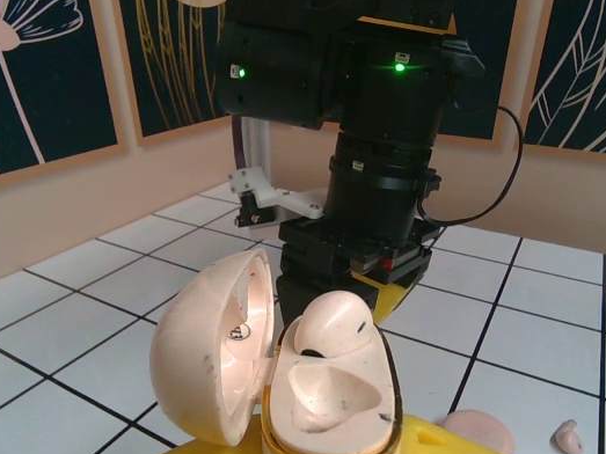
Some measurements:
right or left: where does the lid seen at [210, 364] have to go to get to the charging case seen at [331, 410]? right
Answer up or down. In the frame, which way is the charging case seen at [331, 410] from the earbud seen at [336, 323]? down
Is the lid sitting left or right of the earbud in the photo? left
